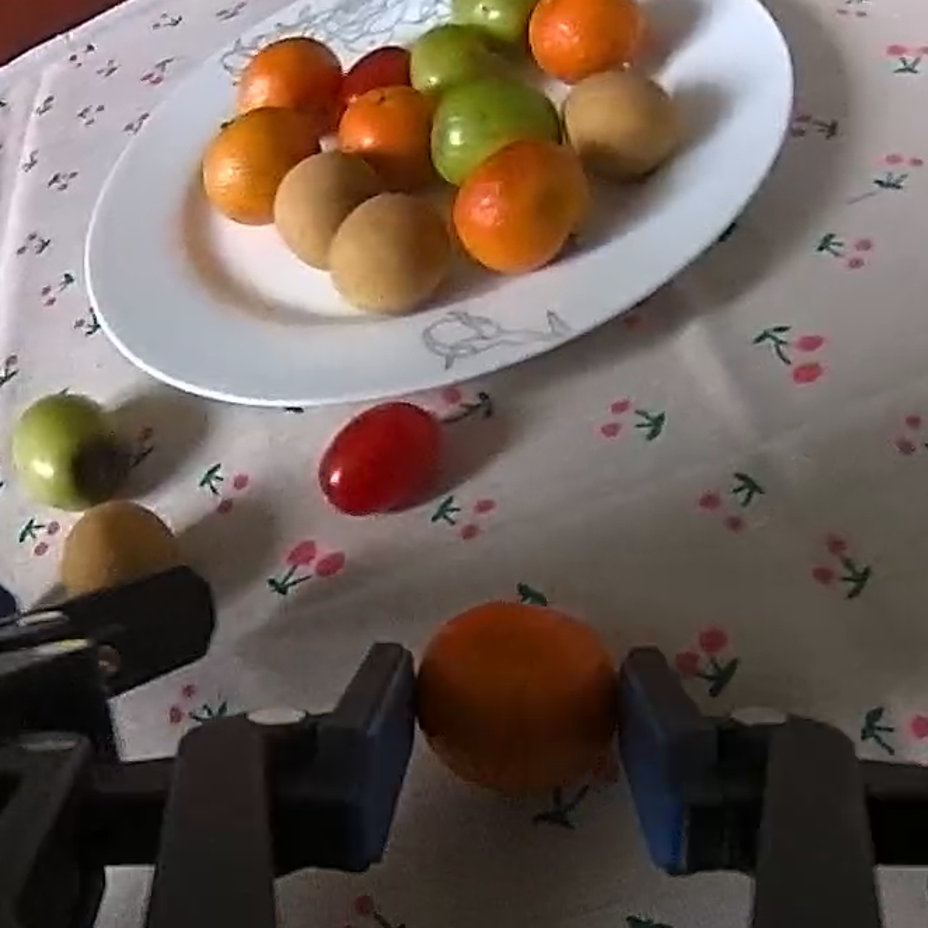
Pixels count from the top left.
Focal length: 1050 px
Q1. If a banner gradually covered the image from the top down, which of the orange seen at x=512, y=687 or the kiwi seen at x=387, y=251 would be hidden first?
A1. The kiwi

Q2. A time-of-flight sensor at the camera times light round trips. Which gives the longer round trip: the kiwi or the orange seen at x=512, y=687?
A2. The kiwi

